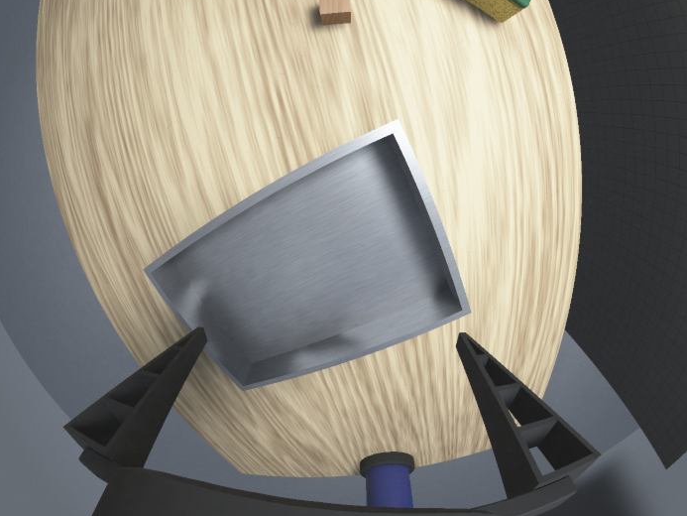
Which is closer to the camera if you compare the cube seen at (335, 6) and the tray seen at (317, 266)? Answer in JSON.
Answer:
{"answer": "cube"}
What distance separates point (98, 313) from the camera, in metres? Answer in JSON.
Answer:
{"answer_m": 1.119}
The tray seen at (317, 266) and the cube seen at (335, 6): distance, in metres? Answer in JSON.
Answer:
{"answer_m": 0.195}
What's the front-to-back distance from point (224, 82) to point (262, 265), relative to the camera, in metres? Answer in JSON.
Answer:
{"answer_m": 0.057}
So how far is point (262, 265) from point (98, 313), in metres? Answer in JSON.
Answer:
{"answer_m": 1.622}
Point (528, 219) and point (194, 72): which one is nearer to the camera? Answer in JSON.
Answer:
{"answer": "point (194, 72)"}
Q: distance between point (162, 6) and point (224, 82), in metres? Answer in JSON.
Answer:
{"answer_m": 0.115}
